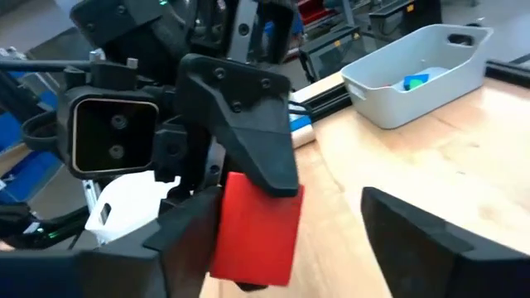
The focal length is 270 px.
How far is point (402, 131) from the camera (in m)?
0.414
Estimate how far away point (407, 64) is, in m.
0.511
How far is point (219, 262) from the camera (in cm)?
9.5
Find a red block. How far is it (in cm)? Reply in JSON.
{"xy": [260, 218], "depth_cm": 9.7}
